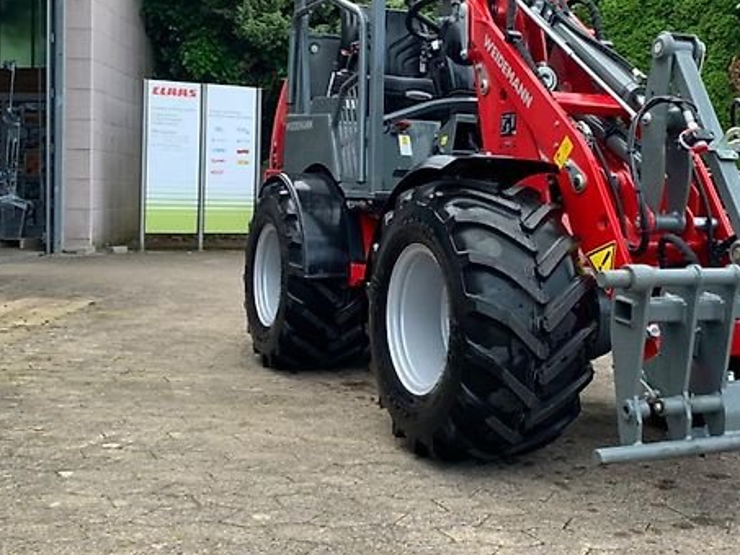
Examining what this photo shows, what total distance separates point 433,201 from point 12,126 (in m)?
13.5

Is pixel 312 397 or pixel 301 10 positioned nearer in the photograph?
pixel 312 397

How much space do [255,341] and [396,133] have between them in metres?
1.65

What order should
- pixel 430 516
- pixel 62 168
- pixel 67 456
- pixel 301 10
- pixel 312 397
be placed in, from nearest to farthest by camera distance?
pixel 430 516 < pixel 67 456 < pixel 312 397 < pixel 301 10 < pixel 62 168

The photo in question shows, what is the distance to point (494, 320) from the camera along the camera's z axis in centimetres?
363

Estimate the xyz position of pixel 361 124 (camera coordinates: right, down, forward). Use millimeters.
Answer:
(-42, -799, 5513)

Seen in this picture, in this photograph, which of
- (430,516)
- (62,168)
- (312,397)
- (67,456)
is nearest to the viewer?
(430,516)

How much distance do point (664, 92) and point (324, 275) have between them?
7.63ft

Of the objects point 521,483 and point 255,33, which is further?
point 255,33

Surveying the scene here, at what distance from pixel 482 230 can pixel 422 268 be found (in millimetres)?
659

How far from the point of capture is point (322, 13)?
7.27 meters

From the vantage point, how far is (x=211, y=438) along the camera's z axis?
456 cm

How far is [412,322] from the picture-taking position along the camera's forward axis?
4.49 metres

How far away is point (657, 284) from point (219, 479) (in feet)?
5.84

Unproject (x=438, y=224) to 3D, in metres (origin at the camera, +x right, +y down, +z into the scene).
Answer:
(0.26, -0.20, 3.99)

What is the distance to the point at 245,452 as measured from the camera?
171 inches

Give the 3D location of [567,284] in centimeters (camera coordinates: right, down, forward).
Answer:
(69, 3, 367)

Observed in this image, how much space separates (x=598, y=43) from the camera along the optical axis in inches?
180

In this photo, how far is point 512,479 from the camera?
398cm

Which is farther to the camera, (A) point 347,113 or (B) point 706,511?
(A) point 347,113

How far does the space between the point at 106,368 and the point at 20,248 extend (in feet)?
32.3

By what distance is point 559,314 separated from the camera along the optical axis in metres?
3.62

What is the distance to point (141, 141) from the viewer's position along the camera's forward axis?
15.3 metres
